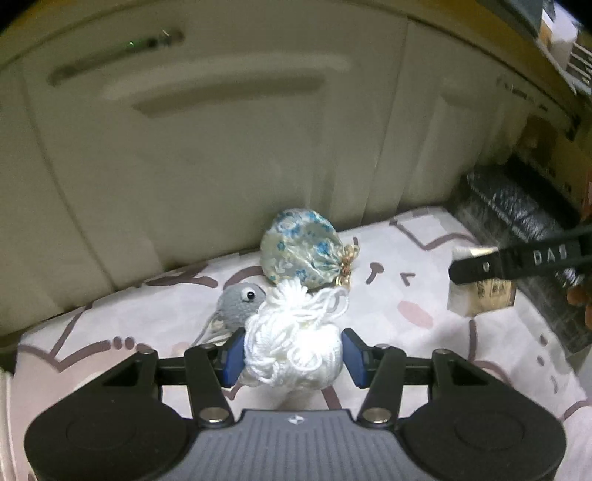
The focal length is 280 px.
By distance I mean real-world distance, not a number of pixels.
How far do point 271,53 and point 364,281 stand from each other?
0.852 feet

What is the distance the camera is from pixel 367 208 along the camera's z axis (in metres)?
0.372

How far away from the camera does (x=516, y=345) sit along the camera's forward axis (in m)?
0.263

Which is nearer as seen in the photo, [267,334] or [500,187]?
[267,334]

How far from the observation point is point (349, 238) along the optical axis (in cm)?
35.4

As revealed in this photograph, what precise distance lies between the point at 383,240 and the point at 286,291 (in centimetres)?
24.5

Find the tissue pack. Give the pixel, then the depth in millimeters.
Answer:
(481,296), 185 millimeters

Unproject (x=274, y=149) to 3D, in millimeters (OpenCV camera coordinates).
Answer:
(-20, -116, 247)

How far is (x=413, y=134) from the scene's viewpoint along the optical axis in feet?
0.978

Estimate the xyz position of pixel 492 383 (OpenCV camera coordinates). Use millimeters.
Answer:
(61, 35, 64)

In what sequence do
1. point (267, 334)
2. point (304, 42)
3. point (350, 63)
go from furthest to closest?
point (350, 63) → point (304, 42) → point (267, 334)

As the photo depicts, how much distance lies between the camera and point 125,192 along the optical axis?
20.9 cm

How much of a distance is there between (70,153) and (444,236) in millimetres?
475

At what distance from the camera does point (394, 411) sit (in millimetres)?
62

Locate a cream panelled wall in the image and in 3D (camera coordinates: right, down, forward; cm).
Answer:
[222, 148], at (-6.5, -10.9, 22.4)

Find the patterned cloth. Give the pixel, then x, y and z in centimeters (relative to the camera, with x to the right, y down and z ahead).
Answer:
(414, 333), at (13.0, 6.9, 27.7)

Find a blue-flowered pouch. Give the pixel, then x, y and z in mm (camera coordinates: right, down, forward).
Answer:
(302,252), at (7, -20, 294)

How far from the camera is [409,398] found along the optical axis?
22.7cm

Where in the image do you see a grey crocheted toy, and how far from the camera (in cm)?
(241, 303), 24.2 cm

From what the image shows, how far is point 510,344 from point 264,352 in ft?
1.057

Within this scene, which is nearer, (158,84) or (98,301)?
(158,84)

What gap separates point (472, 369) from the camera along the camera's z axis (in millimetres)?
76
